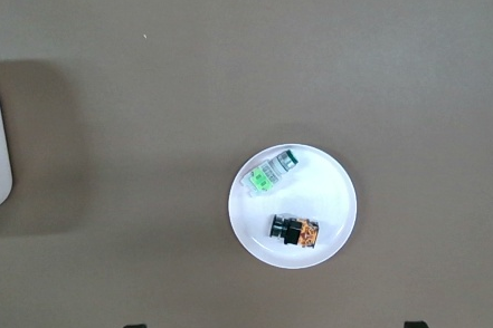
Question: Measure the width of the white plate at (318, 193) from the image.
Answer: approx. 18.4cm

